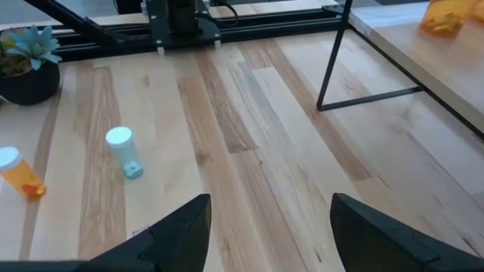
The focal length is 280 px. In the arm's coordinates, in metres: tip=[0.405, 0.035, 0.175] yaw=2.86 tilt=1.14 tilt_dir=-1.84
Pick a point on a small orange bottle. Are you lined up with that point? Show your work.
Small orange bottle: at (5, 161)
Where the gripper would land if it went straight down: below the image
Offset right in the image ~ -0.244 m
Offset up in the image ~ 0.120 m
Image right, in the arm's axes = (cos(yaw), sin(yaw)) = (cos(2.86), sin(2.86)) = (-0.961, 0.278)
Image up, in the arm's axes = (-sin(yaw), cos(yaw)) = (-0.278, -0.961)
Move = offset right * image right + offset up * image up = -0.244 * (-0.961, 0.278) + 0.120 * (-0.278, -0.961) = (0.201, -0.183) m
Target = tip + move = (0.405, 0.035) + (0.201, -0.183) = (0.606, -0.148) m
Distance to move = sqrt(0.201**2 + (-0.183)**2) = 0.272 m
Lined up (within 0.02 m)? 0.272 >= 0.02, so no
